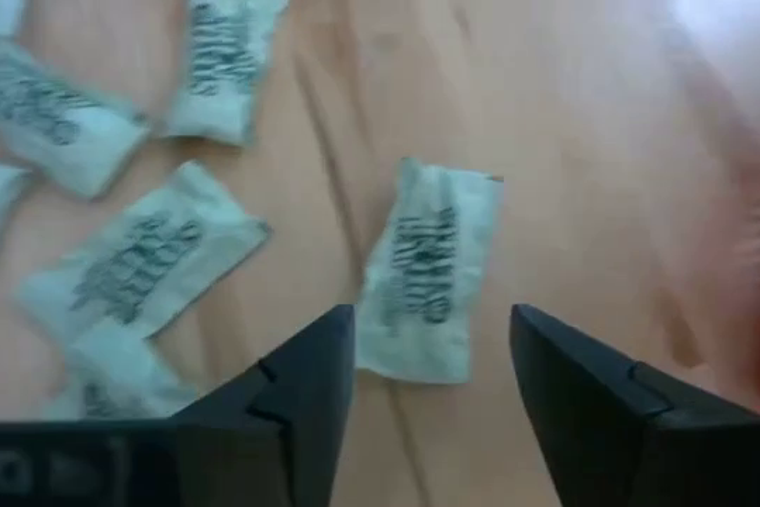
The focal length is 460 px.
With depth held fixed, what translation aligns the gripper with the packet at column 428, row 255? 0.3 cm to the left, 1.1 cm up
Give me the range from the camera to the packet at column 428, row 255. Around 12.4 cm
